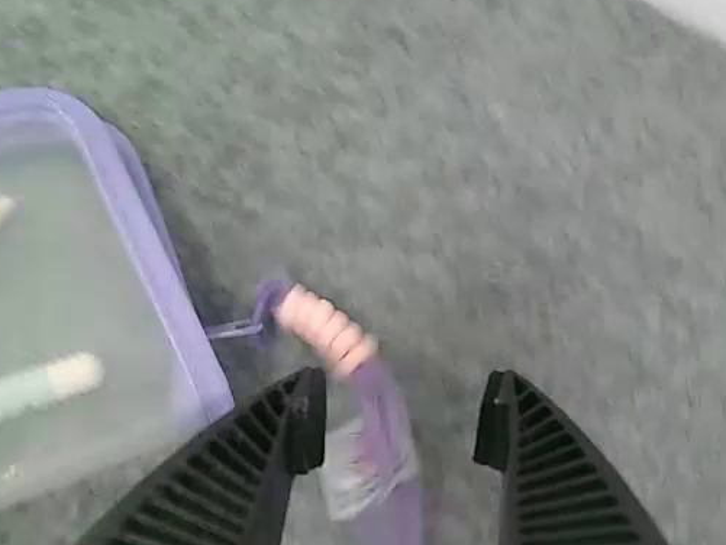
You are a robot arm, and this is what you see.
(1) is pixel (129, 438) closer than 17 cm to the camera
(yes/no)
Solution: no
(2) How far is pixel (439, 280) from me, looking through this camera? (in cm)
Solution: 27.5 cm
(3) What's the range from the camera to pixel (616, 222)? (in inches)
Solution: 12.4 in
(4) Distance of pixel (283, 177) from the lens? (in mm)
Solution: 269 mm
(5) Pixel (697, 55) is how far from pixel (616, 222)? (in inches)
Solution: 5.4 in
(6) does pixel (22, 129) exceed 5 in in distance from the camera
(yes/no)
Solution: yes
